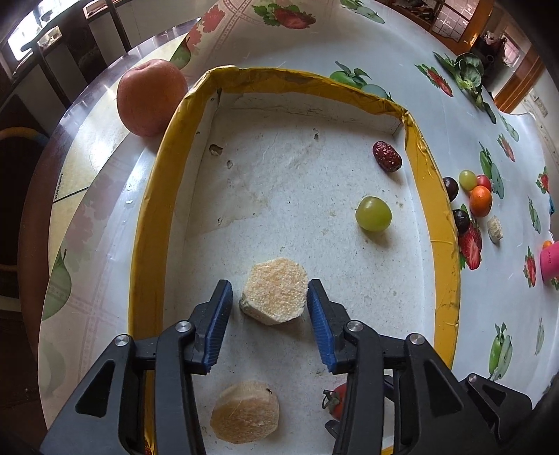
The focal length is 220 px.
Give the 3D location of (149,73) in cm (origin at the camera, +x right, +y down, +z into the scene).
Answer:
(-9.7, -12.7, 12.0)

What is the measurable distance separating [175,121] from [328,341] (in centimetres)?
13.8

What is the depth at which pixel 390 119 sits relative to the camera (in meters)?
0.162

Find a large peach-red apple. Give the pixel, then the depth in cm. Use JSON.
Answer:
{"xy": [151, 96], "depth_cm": 12.9}

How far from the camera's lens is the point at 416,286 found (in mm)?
135

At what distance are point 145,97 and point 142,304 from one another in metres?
0.152

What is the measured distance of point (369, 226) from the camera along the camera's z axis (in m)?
0.136

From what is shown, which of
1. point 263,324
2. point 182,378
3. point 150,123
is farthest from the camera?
point 150,123

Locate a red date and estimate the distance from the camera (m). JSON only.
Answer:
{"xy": [387, 156], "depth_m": 0.152}

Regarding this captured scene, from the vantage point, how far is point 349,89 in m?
0.150

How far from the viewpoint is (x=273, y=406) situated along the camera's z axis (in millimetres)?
88

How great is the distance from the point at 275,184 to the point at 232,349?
0.116 metres

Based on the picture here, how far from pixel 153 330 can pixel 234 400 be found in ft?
0.184

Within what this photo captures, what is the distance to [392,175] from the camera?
0.540 feet

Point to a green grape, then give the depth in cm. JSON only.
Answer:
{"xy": [373, 213], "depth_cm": 13.1}

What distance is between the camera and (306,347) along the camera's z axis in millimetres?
121

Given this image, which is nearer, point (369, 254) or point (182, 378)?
point (182, 378)

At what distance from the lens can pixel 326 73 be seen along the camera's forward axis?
0.191 m

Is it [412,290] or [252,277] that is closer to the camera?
[252,277]

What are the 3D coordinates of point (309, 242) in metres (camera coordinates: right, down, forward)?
(0.027, 0.008, 0.143)

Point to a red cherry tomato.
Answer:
(340, 400)
